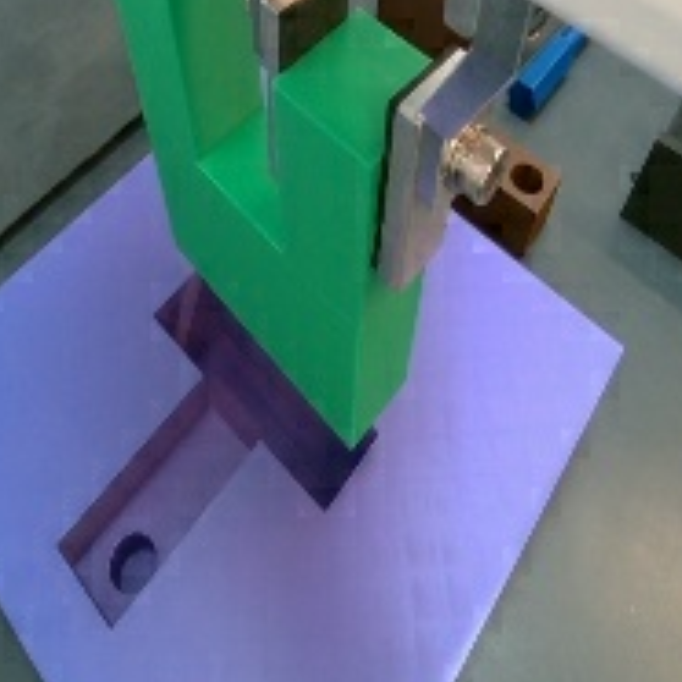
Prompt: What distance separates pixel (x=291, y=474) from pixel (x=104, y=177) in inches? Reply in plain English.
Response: Just about 8.8 inches.

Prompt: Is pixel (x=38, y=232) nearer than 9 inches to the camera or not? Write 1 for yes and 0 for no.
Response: 0

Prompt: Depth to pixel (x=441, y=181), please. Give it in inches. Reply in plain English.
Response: About 4.7 inches.

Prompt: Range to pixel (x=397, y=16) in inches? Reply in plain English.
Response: About 12.7 inches.

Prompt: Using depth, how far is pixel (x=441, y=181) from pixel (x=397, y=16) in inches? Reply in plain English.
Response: 9.2 inches

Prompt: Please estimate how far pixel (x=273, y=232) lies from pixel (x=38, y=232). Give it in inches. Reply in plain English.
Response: About 9.4 inches apart.

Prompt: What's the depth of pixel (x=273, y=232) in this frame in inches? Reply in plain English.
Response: 6.7 inches from the camera.

